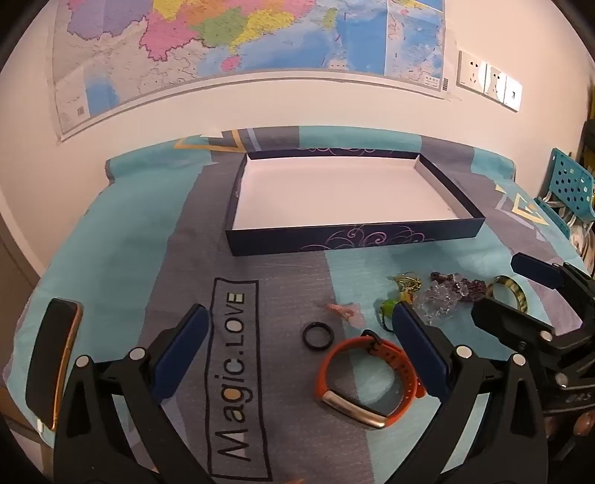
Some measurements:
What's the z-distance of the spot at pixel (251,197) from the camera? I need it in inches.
~11.1 inches.
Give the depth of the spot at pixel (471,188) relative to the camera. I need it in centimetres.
~32.3 centimetres.
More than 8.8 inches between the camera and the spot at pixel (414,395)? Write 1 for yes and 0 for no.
0
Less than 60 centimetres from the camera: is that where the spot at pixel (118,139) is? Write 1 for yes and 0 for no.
1
